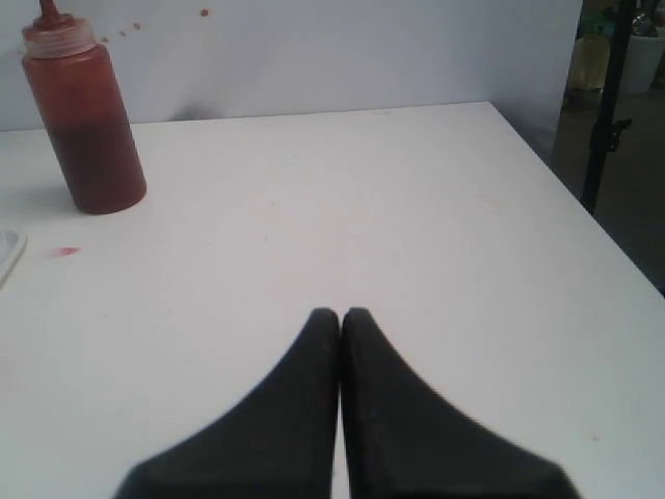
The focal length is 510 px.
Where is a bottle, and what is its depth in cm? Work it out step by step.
Pixel: (68, 68)
Endpoints: (43, 119), (119, 91)
Span in pixels = √((119 − 43)² + (119 − 91)²) = 81 px
Actual span ≈ 7.0 cm
Distance from the camera = focal length × actual span / span in pixels = 510 × 7.0 / 81 = 44.1 cm
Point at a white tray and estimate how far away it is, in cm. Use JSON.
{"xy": [17, 241], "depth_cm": 46.7}
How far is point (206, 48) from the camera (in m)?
0.647
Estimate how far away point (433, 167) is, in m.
0.562
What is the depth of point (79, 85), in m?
0.445
